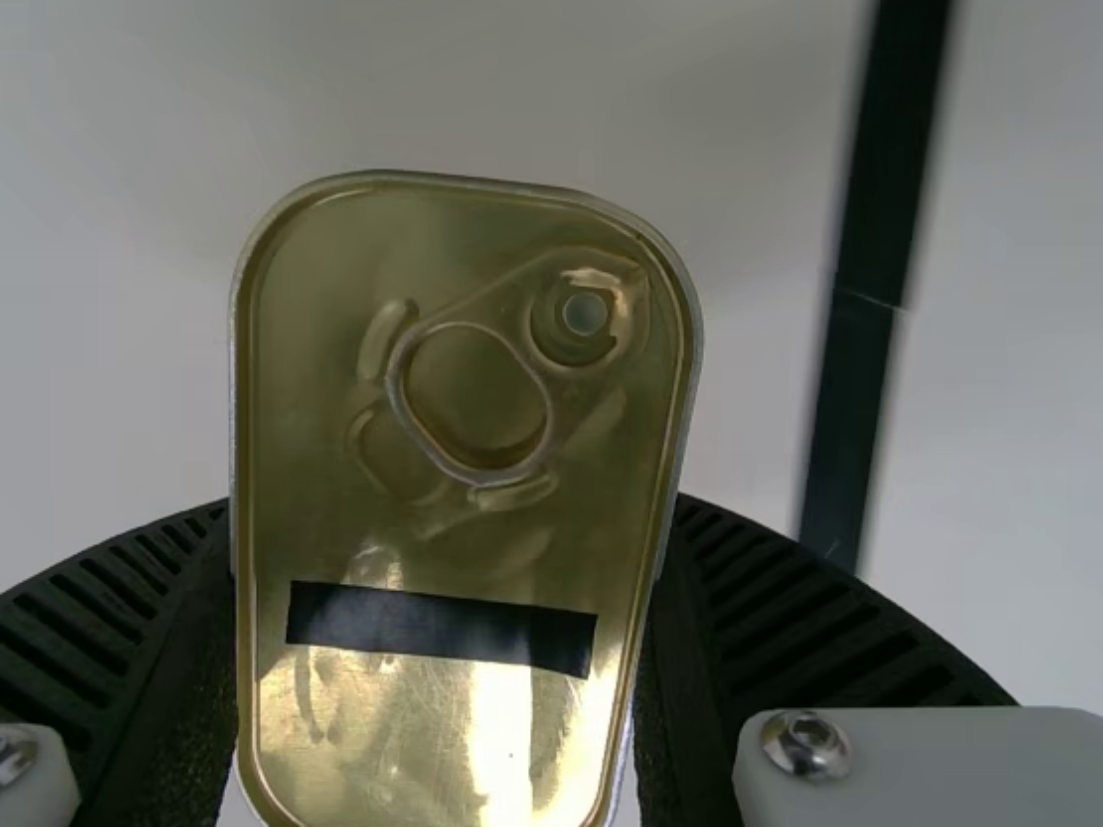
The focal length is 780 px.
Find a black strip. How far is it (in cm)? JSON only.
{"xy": [342, 617], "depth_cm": 9.7}
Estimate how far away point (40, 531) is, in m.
0.23
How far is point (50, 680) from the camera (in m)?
0.08
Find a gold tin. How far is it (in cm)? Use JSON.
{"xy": [466, 352], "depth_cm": 9.0}
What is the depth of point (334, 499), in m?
0.09
